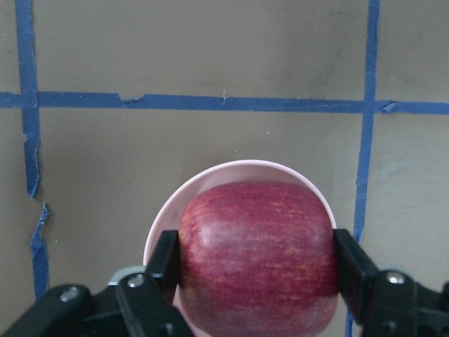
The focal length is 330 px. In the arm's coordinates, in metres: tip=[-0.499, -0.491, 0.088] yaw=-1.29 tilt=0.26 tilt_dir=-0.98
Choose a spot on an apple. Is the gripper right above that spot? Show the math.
Apple: at (257, 248)
Going straight down, the gripper lands at: (253, 246)
Offset right in the image ≈ -0.006 m
Offset up in the image ≈ 0.010 m
Image right, in the arm's axes = (cos(yaw), sin(yaw)) = (cos(-1.29), sin(-1.29)) = (0.277, -0.961)
Image up, in the arm's axes = (-sin(yaw), cos(yaw)) = (0.961, 0.277)
Move = offset right * image right + offset up * image up = -0.006 * (0.277, -0.961) + 0.010 * (0.961, 0.277) = (0.008, 0.009) m
Target = tip + move = (-0.499, -0.491) + (0.008, 0.009) = (-0.491, -0.482) m
Length of the move = sqrt(0.008^2 + 0.009^2) = 0.012 m
Lined up (within 0.02 m)? 0.012 < 0.02, so yes
